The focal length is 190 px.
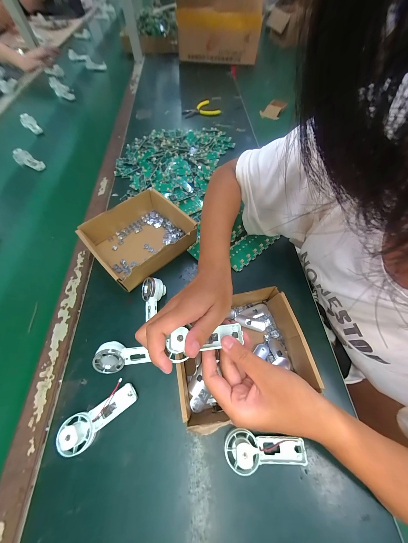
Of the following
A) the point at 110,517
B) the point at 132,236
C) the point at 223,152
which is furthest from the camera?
the point at 223,152

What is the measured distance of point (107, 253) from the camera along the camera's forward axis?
36.6 cm

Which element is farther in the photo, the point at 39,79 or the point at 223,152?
the point at 39,79

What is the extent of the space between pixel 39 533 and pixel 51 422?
0.312ft

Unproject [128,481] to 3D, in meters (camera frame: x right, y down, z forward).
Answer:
(-0.087, 0.242, 0.215)

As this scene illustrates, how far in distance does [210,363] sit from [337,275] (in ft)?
0.689

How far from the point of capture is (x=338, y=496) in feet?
0.693

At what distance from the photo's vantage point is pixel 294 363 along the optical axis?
0.863 feet

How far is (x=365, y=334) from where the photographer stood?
25.2cm

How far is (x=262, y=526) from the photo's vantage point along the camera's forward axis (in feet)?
0.663

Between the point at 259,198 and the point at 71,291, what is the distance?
35.8 cm

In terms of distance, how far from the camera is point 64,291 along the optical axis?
32.9 centimetres

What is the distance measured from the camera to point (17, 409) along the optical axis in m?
0.386

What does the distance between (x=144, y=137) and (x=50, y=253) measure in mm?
604

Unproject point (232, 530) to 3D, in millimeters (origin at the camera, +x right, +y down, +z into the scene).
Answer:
(31, 277, 201)

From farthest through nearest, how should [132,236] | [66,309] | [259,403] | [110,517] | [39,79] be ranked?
[39,79] > [132,236] > [66,309] > [110,517] > [259,403]

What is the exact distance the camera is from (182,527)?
201 mm

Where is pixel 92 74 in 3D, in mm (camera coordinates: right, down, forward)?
(-517, -915, 870)

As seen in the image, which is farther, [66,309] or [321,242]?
[66,309]

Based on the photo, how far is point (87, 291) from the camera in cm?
33.2

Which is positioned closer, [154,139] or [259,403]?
[259,403]

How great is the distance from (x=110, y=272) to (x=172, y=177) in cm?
29.9

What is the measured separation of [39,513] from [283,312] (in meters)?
0.363
